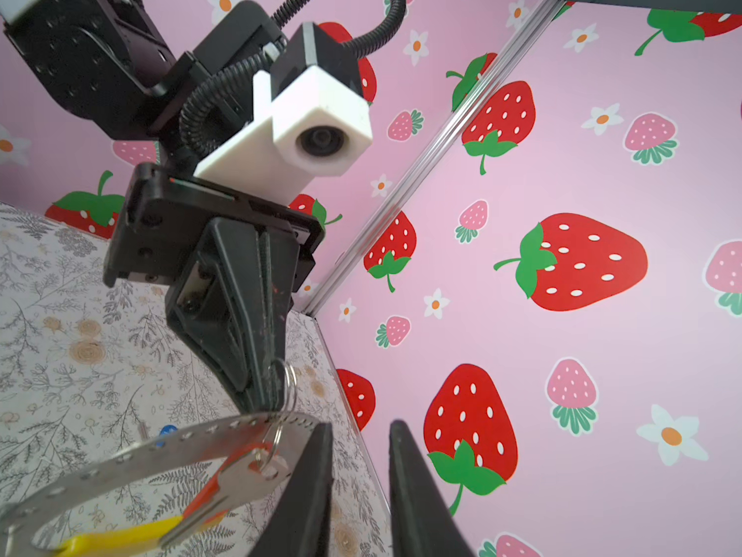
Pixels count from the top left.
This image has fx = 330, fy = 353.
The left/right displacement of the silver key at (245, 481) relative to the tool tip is 4 cm to the left.
